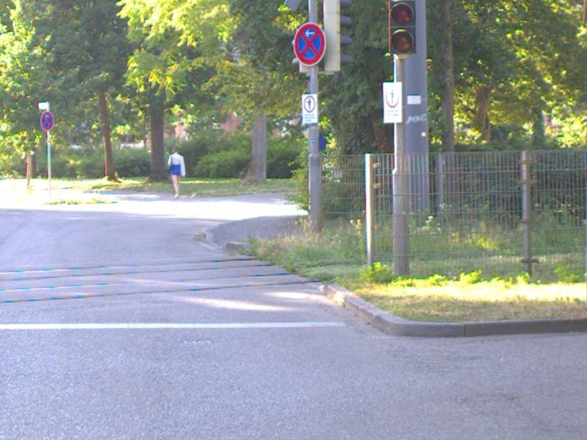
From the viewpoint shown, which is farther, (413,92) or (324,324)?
(413,92)

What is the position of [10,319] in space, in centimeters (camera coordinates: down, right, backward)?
(87, -247, -2163)

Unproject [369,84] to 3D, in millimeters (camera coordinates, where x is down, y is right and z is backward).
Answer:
(-2258, 1265, -41433)

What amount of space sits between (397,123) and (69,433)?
28.4m

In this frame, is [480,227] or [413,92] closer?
[480,227]

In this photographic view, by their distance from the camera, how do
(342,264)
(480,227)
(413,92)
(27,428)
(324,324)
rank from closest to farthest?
(27,428) < (324,324) < (342,264) < (480,227) < (413,92)

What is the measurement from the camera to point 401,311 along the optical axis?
20988 mm

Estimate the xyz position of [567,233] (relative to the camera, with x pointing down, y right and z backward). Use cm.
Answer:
(17, 347, -3151)

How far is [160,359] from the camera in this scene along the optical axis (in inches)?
700

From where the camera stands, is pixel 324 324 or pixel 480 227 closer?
pixel 324 324

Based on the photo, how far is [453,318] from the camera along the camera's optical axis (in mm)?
19655

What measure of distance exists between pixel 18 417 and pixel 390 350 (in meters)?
4.66

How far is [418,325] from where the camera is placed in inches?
763

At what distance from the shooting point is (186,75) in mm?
78621

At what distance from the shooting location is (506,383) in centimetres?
1594

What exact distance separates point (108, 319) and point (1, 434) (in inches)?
325

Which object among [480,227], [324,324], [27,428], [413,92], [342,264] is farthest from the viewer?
[413,92]

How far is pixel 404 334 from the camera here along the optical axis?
63.6 feet

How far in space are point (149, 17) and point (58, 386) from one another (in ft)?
209

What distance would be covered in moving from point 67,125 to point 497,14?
3170 cm

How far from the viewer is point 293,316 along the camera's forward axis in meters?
22.0

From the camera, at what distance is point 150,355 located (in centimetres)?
1808

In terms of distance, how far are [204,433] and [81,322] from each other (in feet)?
26.0
